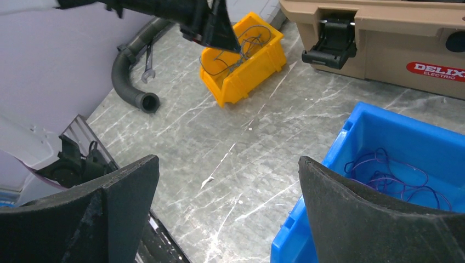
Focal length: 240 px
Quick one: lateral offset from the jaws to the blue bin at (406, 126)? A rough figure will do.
right: 8 in

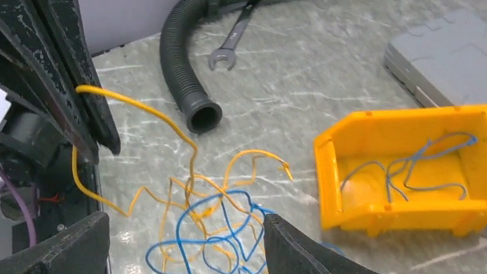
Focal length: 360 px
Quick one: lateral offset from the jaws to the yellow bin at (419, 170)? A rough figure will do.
right: 11 in

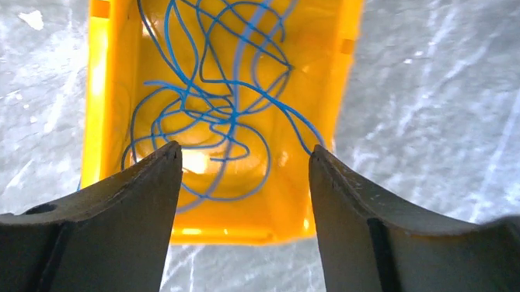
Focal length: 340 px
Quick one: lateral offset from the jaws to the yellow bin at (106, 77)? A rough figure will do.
left: 2 in

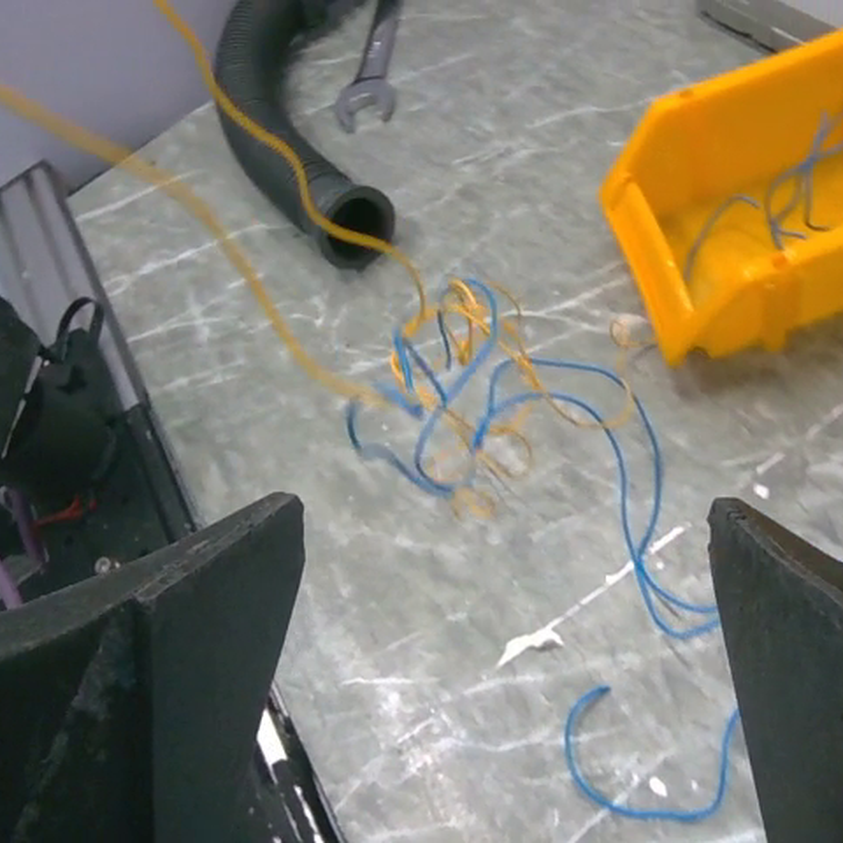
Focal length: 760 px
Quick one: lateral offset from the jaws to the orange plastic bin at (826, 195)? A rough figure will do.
right: 7 in

